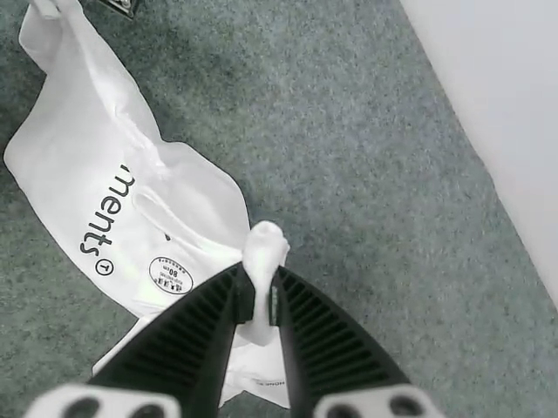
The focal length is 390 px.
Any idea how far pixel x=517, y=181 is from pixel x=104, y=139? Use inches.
~15.8 in
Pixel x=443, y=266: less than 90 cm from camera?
yes
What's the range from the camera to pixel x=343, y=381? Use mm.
~84 mm
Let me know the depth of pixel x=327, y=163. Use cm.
~35.0 cm
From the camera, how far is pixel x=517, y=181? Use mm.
~423 mm
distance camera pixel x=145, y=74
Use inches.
~11.5 in
